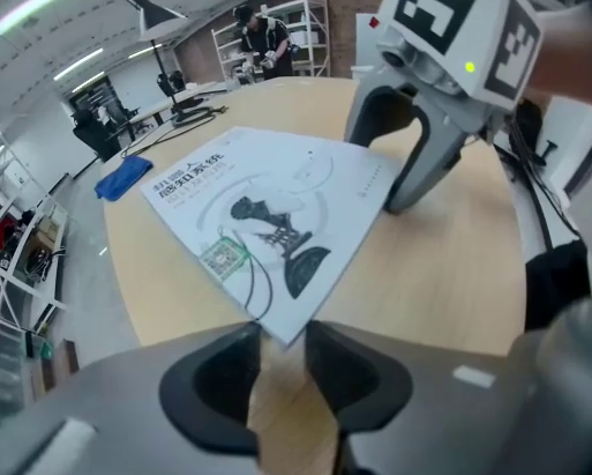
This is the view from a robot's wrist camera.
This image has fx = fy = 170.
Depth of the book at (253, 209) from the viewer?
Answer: About 131 mm.
